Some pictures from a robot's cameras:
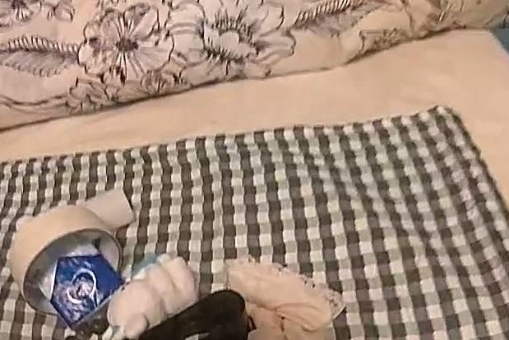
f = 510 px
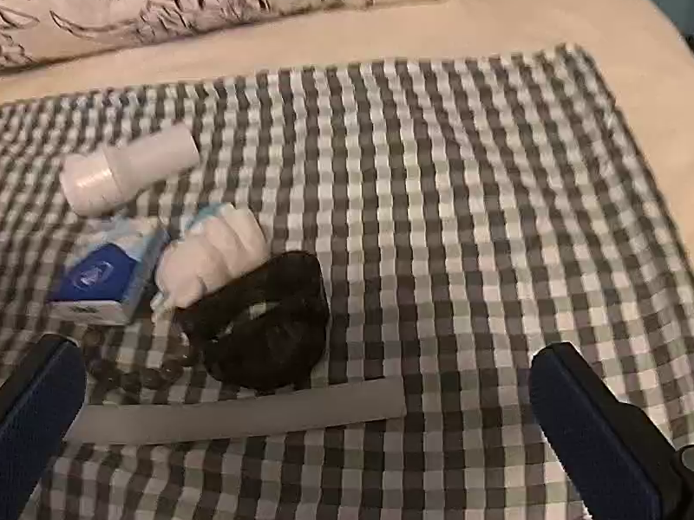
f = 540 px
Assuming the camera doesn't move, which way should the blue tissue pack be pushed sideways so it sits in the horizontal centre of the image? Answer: right
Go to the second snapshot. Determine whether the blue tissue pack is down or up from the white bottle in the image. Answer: down
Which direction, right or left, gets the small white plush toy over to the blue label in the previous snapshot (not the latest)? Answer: left
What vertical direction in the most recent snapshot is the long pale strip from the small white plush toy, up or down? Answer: down
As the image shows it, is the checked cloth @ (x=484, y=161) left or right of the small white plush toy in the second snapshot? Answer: right
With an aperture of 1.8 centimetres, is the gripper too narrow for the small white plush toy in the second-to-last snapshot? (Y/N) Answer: Y.
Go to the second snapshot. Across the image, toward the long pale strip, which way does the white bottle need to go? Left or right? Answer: right
